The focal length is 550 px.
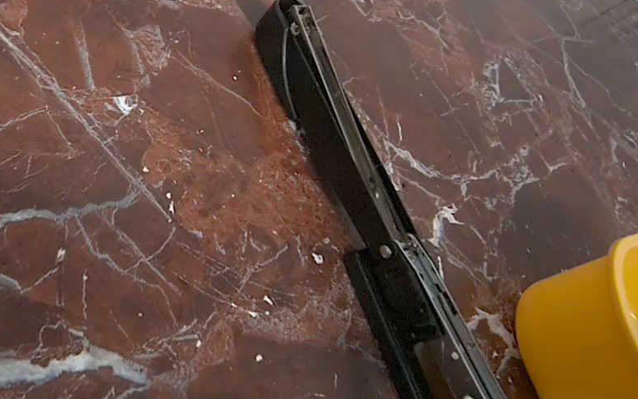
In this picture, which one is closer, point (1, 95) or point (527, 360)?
point (1, 95)

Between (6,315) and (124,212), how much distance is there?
6.7cm

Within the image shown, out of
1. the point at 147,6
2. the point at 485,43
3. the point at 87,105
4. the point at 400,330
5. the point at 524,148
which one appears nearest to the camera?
the point at 87,105

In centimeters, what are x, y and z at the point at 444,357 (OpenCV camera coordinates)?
(5.2, 6.6, 30.1)

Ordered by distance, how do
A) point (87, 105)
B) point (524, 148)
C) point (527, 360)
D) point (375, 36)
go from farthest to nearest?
point (524, 148)
point (375, 36)
point (527, 360)
point (87, 105)

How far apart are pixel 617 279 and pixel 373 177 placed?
12.4 cm

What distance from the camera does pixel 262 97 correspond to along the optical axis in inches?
12.59

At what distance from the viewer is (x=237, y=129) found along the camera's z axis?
29.8 cm

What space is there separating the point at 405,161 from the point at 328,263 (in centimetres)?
10.7

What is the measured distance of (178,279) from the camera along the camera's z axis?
9.50 inches

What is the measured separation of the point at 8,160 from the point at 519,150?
1.296 ft

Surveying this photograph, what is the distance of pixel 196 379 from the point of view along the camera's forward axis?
231mm

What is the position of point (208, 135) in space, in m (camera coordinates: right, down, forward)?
(-0.056, -0.030, 0.282)

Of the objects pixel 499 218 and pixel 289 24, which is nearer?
pixel 289 24

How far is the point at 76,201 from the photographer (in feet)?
0.71

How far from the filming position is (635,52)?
0.77m

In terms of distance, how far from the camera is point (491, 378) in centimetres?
30.6

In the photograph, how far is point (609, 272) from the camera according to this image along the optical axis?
0.35 meters

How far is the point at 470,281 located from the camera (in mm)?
384

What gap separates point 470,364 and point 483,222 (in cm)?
13.1

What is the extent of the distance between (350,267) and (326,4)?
7.14 inches

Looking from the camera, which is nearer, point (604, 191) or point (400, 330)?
point (400, 330)

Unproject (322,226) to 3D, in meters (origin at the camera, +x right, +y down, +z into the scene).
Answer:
(-0.001, 0.013, 0.315)
